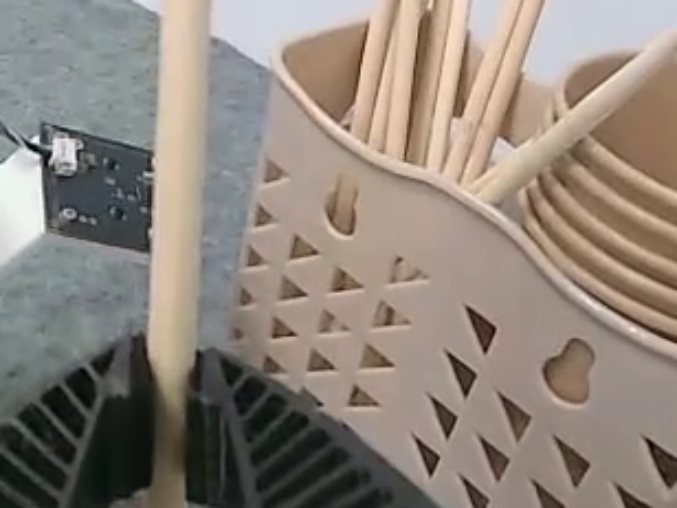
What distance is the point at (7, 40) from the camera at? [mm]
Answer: about 512 millimeters
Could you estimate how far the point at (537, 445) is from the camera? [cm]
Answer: about 24.2 centimeters
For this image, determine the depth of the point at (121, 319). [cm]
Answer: about 37.7 centimeters
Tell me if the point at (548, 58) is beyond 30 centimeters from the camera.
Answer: yes
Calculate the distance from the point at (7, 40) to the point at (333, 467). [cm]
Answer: about 46.3 centimeters
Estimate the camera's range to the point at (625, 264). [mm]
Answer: about 213 millimeters
